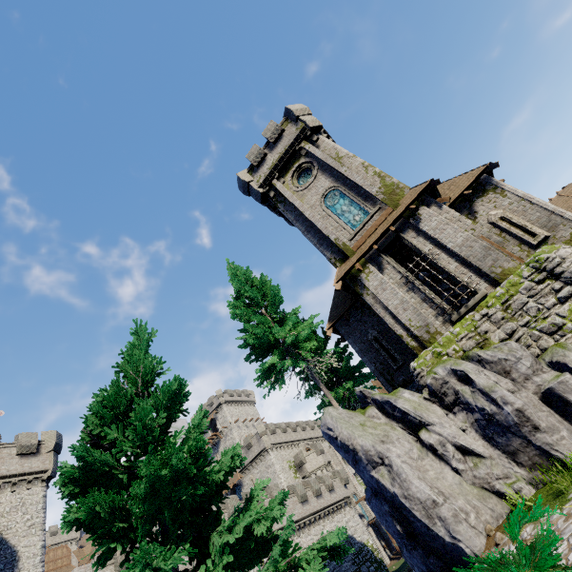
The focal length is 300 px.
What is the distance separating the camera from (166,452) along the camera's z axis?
18.5 feet

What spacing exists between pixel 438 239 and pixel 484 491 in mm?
9981

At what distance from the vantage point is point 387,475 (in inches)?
394

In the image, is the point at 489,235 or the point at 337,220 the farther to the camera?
the point at 337,220

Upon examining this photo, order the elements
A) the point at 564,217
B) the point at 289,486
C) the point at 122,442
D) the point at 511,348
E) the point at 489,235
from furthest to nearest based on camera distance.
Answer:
the point at 289,486, the point at 564,217, the point at 489,235, the point at 511,348, the point at 122,442

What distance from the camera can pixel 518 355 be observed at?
33.3 feet

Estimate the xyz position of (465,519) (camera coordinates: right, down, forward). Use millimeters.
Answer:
(4956, 6433, 8447)

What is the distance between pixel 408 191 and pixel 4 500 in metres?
36.4

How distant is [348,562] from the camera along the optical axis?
32715mm

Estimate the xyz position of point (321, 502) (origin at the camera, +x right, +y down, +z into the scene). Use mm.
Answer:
(4148, 25767, 36016)

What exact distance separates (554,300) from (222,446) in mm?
64973

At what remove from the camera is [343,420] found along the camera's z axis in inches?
501

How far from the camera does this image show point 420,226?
15.2m

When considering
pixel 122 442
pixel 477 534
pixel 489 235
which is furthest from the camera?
pixel 489 235

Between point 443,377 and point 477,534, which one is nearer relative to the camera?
point 477,534

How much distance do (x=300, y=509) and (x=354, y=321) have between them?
26267 millimetres

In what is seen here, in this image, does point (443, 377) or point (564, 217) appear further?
point (564, 217)

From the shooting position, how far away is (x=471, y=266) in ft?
44.2

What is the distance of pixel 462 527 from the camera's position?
27.0 feet

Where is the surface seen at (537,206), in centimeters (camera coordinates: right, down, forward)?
(1226, -391, 1519)

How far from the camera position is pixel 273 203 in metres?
23.5

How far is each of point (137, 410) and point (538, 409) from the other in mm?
10859

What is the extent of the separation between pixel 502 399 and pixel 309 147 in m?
18.7
